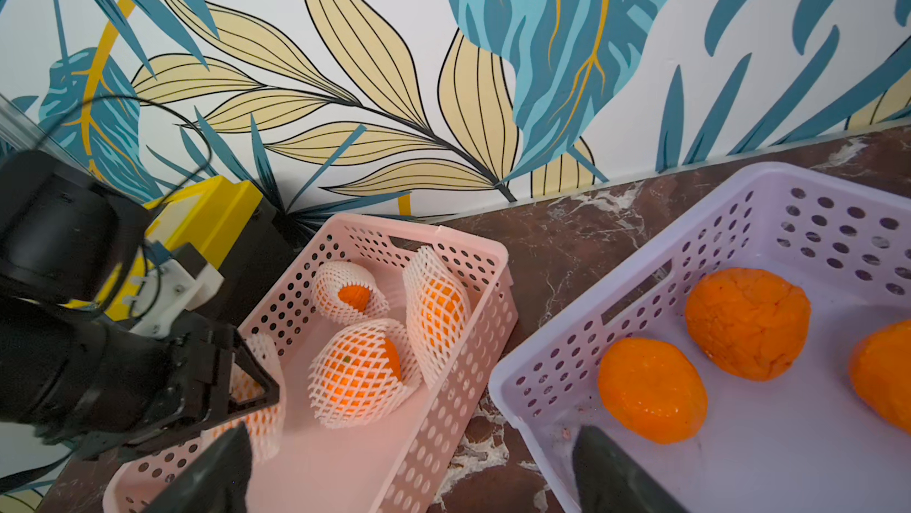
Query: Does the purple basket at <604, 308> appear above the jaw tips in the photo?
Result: Yes.
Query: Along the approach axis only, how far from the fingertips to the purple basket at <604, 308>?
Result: Approximately 14.7 cm.
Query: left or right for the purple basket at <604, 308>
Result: Right.
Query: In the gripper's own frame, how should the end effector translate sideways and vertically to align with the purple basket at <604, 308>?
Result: Right: 13.4 cm, down: 7.0 cm.
